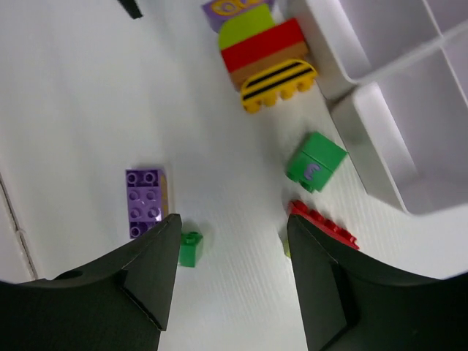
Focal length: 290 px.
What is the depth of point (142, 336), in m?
0.088
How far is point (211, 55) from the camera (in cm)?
25.6
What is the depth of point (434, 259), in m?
0.255
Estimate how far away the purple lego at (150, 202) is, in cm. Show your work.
Physical size ≈ 3.4 cm
Opposite edges: (128, 204), (166, 202)
Apparent size = √((166 − 128)² + (204 − 202)²) = 38 px
Depth = focal length × physical size / apparent size = 290 × 3.4 / 38 = 25.9 cm
